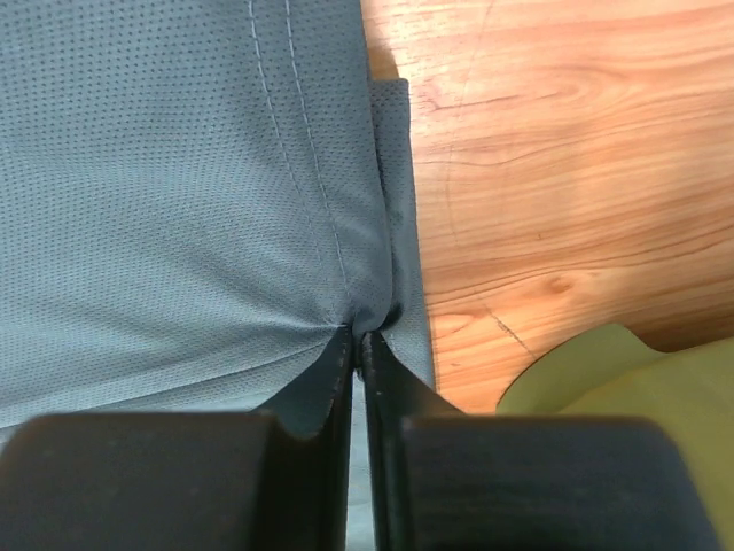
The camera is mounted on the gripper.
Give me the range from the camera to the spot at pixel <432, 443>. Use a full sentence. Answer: The depth of the spot at pixel <432, 443> is 3.7 centimeters.
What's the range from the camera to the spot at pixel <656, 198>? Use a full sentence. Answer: The depth of the spot at pixel <656, 198> is 13.3 centimeters.
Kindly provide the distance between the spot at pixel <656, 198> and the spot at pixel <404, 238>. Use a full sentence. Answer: The real-world distance between the spot at pixel <656, 198> and the spot at pixel <404, 238> is approximately 7.9 centimeters.
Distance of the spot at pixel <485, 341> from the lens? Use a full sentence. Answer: Along the camera's viewing axis, the spot at pixel <485, 341> is 16.6 centimeters out.
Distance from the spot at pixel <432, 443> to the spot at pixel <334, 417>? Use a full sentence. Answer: Going straight from the spot at pixel <334, 417> to the spot at pixel <432, 443> covers 4.6 centimeters.
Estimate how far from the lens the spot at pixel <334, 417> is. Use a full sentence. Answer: The camera sees the spot at pixel <334, 417> at a depth of 8.0 centimeters.
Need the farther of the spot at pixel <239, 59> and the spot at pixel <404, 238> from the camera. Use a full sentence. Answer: Out of the spot at pixel <239, 59> and the spot at pixel <404, 238>, the one further from the camera is the spot at pixel <404, 238>.
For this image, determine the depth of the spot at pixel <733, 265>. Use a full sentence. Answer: The photo places the spot at pixel <733, 265> at a depth of 15.6 centimeters.
